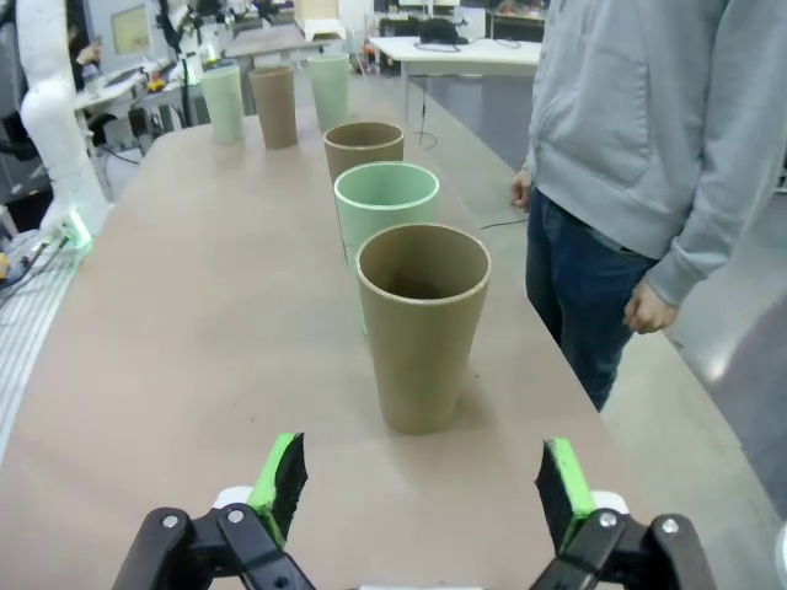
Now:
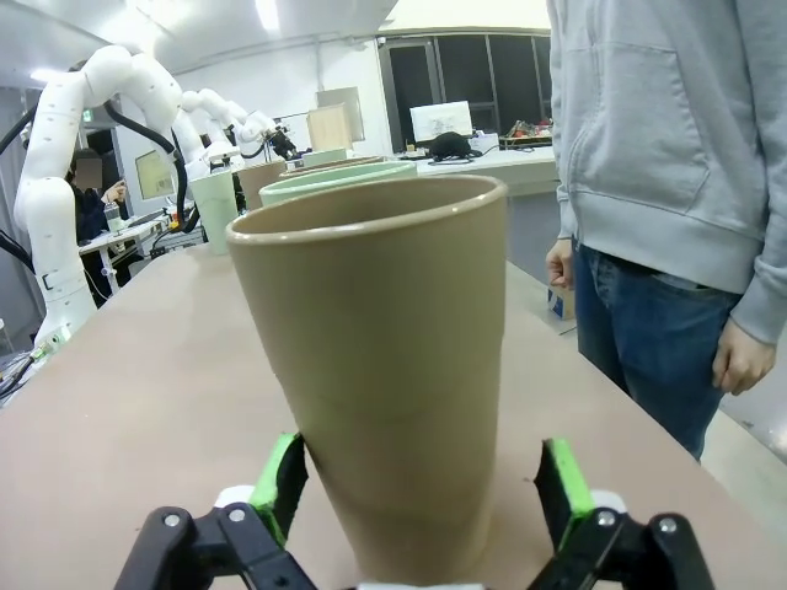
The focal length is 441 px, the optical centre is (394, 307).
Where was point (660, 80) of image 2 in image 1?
[628, 84]
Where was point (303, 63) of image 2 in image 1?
out of view
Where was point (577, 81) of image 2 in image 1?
[560, 55]
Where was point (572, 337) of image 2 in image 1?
[528, 227]
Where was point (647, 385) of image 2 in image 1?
[571, 306]
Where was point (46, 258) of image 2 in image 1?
[50, 154]
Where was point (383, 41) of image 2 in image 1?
out of view
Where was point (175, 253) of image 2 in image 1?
[172, 138]
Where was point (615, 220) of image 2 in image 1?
[566, 179]
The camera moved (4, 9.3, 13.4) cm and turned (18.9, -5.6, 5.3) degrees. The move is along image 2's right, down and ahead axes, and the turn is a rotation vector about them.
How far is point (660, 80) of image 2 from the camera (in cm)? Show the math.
Same point in image 1: (628, 84)
Lens distortion: too large to triangulate
Depth by eye: about 38.1 cm
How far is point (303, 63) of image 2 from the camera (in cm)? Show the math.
Same point in image 1: out of view, so can't triangulate
Depth by eye: about 539.2 cm
